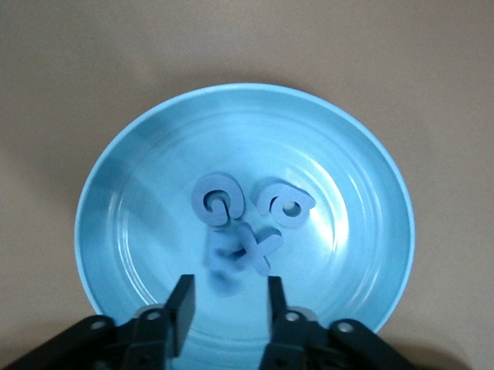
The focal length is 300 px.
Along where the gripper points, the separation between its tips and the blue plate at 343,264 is 1.3 inches.
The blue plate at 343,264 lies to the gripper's right.
